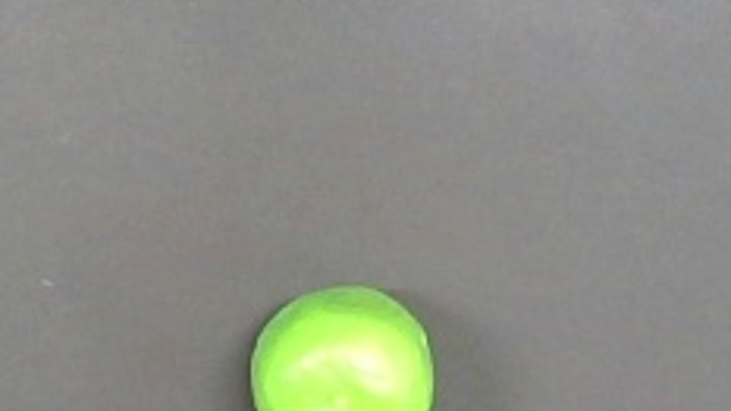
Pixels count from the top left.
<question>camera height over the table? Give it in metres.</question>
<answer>0.540</answer>
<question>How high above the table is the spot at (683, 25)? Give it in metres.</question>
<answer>0.000</answer>
